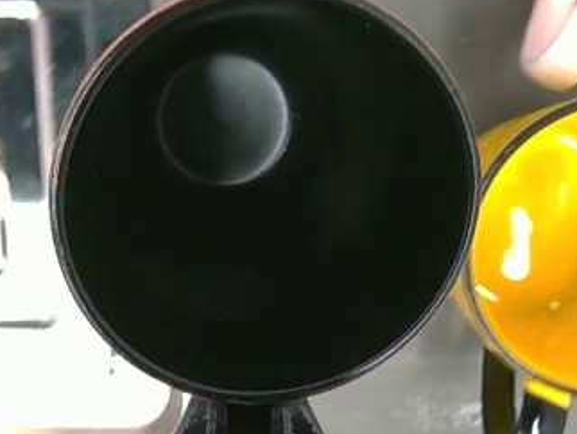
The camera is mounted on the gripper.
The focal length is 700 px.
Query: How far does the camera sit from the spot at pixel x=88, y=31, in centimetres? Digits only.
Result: 28
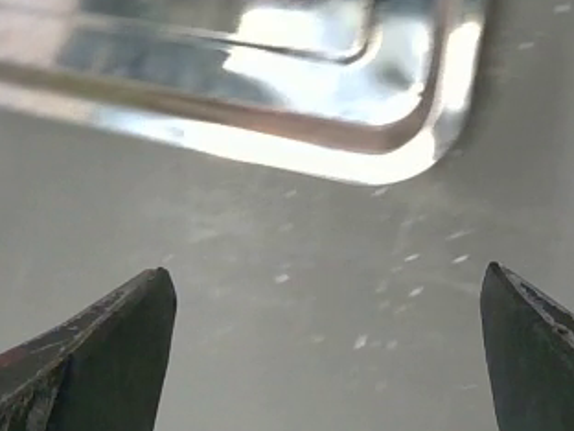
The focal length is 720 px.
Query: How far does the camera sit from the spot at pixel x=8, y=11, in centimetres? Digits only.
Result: 33
